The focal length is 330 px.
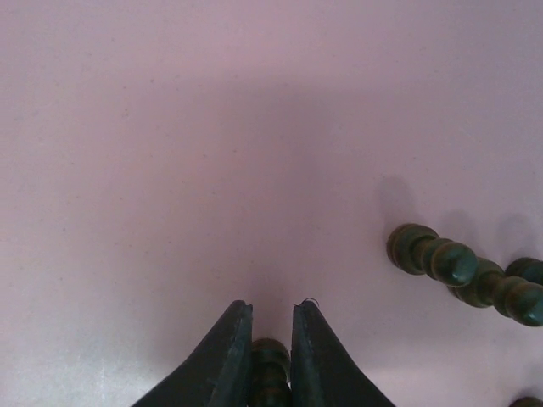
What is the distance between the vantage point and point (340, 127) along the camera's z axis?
0.102m

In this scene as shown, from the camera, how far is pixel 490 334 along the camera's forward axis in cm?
11.1

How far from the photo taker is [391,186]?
0.105m

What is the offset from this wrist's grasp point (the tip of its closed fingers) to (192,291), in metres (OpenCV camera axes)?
(-0.025, -0.007, 0.006)

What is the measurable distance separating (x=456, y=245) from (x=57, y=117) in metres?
0.115

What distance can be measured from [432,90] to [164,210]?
0.300 feet

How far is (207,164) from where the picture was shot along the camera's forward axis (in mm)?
99

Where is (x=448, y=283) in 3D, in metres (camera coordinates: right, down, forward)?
(0.044, 0.020, 0.083)

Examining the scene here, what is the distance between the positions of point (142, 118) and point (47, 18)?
38 mm

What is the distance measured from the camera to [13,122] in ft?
0.308

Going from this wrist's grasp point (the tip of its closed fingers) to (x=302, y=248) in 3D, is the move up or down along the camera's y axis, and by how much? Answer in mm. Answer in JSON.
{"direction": "up", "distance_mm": 20}

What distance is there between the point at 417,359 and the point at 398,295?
0.023m

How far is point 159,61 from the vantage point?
0.097m

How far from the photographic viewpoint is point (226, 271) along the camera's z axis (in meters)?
0.102

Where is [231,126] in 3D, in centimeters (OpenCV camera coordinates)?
(-1.2, -2.3, 10.0)

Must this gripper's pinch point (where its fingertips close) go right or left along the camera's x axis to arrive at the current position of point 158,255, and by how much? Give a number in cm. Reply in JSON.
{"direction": "left", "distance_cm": 3.5}

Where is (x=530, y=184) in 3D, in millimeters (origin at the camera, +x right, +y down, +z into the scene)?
(86, -6, 109)

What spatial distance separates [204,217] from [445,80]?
87mm

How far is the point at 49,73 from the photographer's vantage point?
94 mm

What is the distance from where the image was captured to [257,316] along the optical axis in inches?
4.07

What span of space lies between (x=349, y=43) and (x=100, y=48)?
0.074 meters

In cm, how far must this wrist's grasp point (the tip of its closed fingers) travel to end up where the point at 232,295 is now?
1.6
